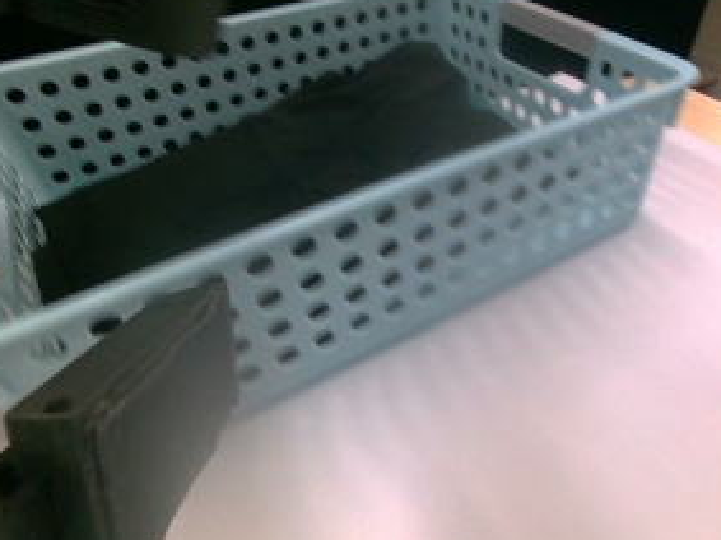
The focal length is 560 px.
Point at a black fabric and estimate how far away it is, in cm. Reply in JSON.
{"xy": [368, 123], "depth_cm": 32.0}
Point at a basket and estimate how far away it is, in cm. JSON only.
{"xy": [347, 273], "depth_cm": 19.7}
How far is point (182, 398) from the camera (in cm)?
7.4
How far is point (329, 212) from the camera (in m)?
0.171
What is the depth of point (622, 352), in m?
0.231
